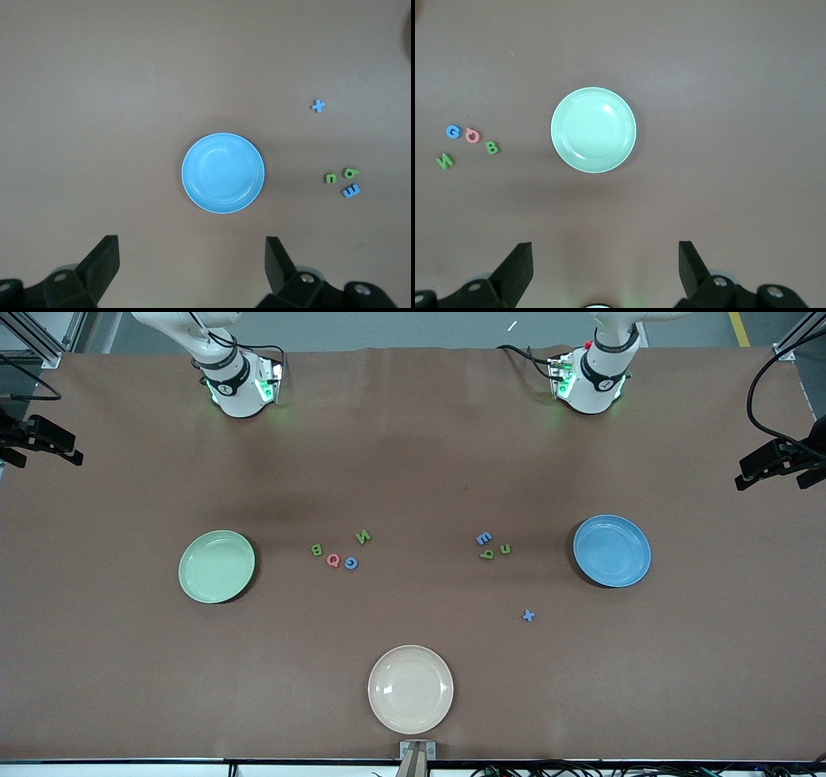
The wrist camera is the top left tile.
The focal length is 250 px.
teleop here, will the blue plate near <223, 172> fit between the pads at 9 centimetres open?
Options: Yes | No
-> No
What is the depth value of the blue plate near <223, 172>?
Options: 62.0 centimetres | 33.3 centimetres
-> 62.0 centimetres
